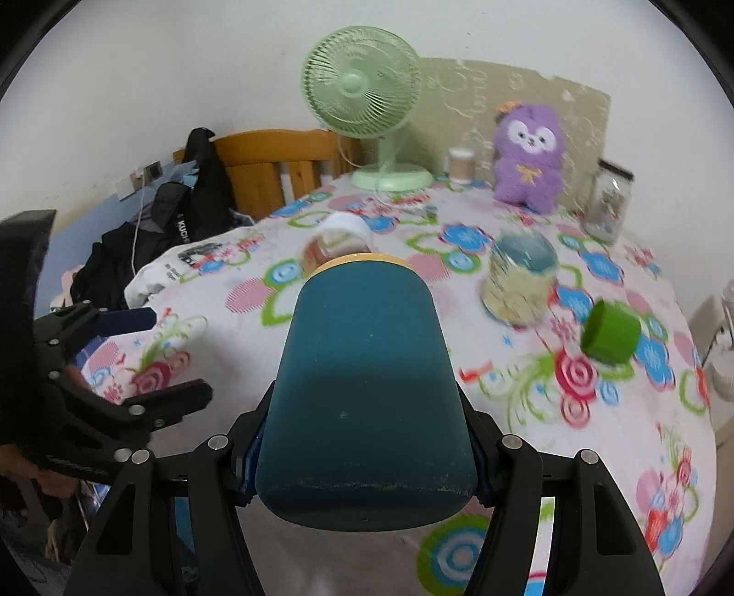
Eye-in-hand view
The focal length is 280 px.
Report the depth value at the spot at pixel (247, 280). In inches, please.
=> About 12.5 in
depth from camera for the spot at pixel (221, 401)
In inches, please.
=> About 7.8 in
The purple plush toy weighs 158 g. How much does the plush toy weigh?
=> 158 g
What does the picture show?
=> A black gripper holds a dark teal object above a table with a flowery cover, with a fan, a purple plush toy, jars and a green cup further back.
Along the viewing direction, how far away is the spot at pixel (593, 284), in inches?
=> About 10.7 in
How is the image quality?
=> Slightly soft and hazy
